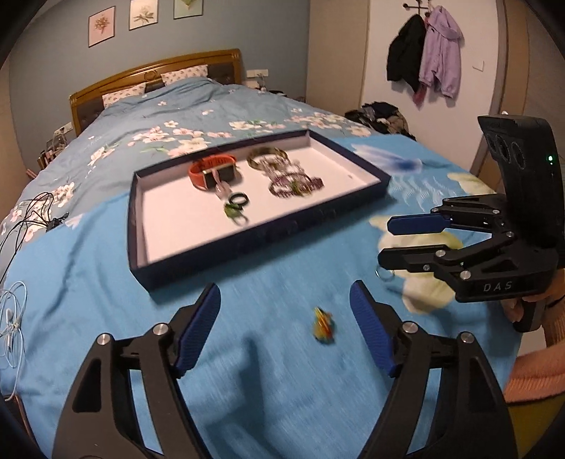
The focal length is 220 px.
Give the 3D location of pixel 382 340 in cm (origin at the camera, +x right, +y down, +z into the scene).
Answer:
(3.8, 4.3, 6.9)

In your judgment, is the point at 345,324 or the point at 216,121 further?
the point at 216,121

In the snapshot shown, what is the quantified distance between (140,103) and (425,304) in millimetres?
1988

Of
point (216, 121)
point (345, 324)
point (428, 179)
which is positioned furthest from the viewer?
point (216, 121)

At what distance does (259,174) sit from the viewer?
0.290 metres

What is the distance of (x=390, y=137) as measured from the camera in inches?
18.71

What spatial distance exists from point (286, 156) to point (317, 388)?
0.975 feet

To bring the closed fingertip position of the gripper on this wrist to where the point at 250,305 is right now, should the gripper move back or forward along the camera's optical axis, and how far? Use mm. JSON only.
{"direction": "forward", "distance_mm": 25}

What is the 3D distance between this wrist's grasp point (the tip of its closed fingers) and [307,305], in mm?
39

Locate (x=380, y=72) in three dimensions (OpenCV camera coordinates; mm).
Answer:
(819, -1338, 1388)

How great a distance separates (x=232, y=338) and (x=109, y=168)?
0.557 m

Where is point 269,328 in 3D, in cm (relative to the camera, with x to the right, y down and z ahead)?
(-1.1, 7.1, 14.2)

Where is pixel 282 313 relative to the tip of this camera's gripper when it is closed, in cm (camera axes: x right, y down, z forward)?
(-0.2, 2.8, 2.1)

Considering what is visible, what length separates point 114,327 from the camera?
123 mm

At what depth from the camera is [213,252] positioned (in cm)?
16.8

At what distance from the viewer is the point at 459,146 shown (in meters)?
1.078

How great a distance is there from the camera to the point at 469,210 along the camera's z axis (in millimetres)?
139

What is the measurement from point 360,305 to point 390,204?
0.645ft

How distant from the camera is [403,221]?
0.583 feet

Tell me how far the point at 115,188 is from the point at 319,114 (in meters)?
0.885

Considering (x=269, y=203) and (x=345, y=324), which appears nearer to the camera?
(x=345, y=324)

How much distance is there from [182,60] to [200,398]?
7.628 ft

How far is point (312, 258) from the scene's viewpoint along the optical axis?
19.1cm

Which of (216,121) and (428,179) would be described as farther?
(216,121)

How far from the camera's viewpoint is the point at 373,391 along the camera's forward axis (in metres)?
0.105

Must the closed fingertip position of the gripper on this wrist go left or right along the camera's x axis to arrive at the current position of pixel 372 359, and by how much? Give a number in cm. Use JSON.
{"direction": "right", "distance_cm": 6.1}

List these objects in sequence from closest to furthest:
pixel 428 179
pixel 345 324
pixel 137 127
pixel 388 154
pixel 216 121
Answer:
pixel 345 324 < pixel 428 179 < pixel 388 154 < pixel 137 127 < pixel 216 121
